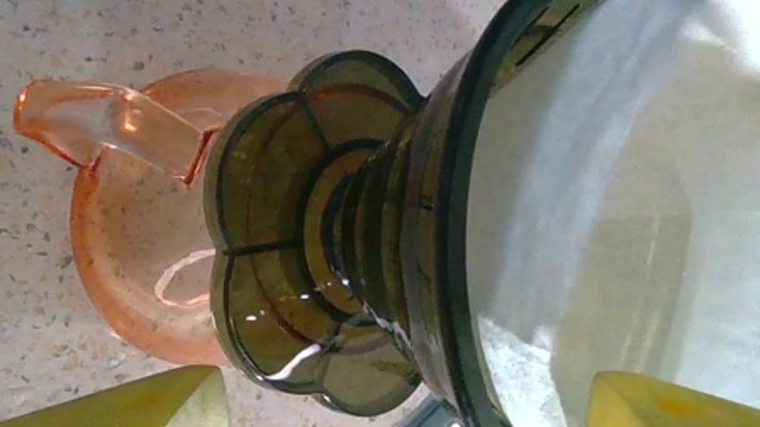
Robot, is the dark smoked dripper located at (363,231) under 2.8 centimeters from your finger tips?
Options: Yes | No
No
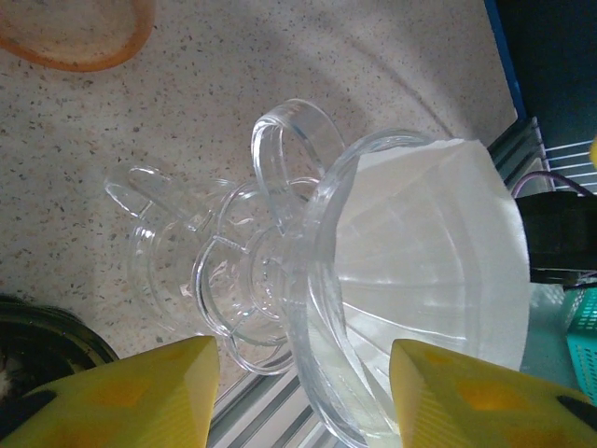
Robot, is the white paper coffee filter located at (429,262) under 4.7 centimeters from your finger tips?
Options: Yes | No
No
